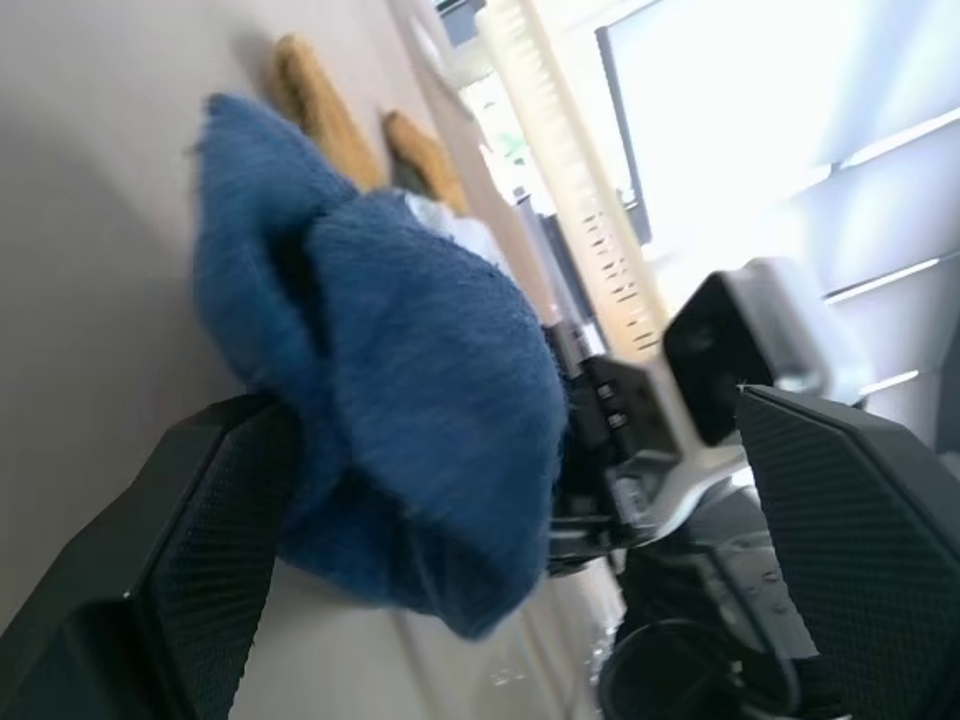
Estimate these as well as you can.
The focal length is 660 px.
### Can you tell whether the bunched blue fabric is broader than 20 mm? Return JSON.
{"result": true}

### real length of the bunched blue fabric? Answer in millimetres. Return JSON.
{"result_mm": 87}

### Along the viewing direction, how far away is the bunched blue fabric? Answer in millimetres. Return JSON.
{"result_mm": 88}

